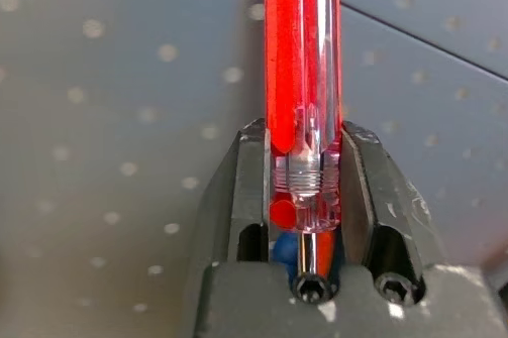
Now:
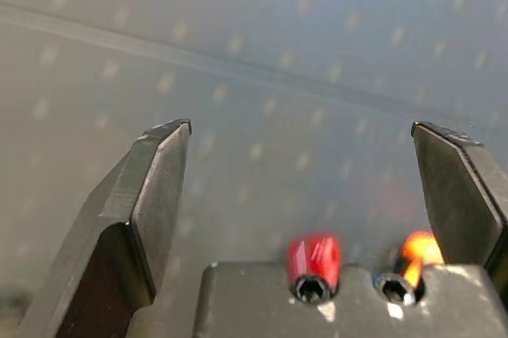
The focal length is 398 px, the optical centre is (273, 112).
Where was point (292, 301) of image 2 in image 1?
on the gripper
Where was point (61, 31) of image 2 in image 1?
out of view
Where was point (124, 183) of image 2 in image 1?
on the gripper
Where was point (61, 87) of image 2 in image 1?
out of view
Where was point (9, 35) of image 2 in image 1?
out of view
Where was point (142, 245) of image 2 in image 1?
on the gripper
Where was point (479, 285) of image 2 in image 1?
on the gripper
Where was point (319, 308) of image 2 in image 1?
on the gripper
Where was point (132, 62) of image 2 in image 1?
out of view
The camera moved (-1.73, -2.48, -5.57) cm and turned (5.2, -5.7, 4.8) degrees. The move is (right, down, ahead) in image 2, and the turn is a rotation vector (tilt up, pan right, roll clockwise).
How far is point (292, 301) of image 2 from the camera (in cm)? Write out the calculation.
In image 1: it moves with the camera, so can't triangulate
Depth by eye ≈ 5.8 cm
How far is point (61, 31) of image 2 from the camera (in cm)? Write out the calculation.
In image 1: out of view, so can't triangulate
Depth by eye ≈ 16.1 cm
